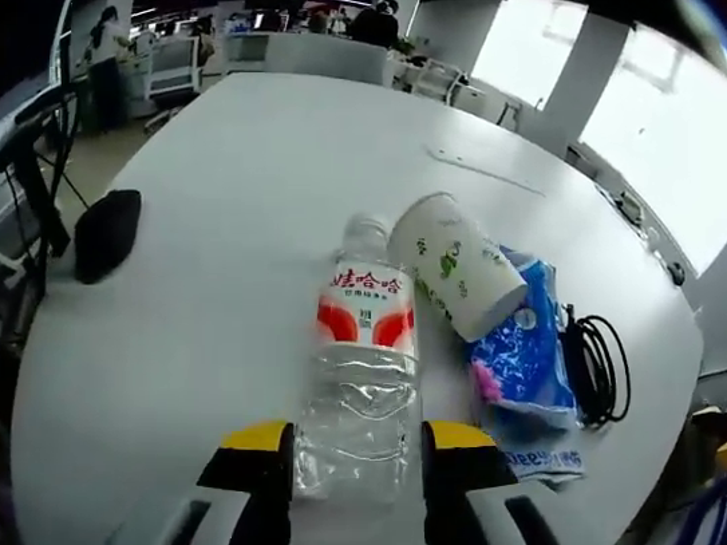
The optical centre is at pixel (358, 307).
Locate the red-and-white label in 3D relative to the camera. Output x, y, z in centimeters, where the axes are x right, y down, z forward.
(0.4, 0.4, 12.3)
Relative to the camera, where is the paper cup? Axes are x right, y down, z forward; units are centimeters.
(6.1, -2.1, 16.3)
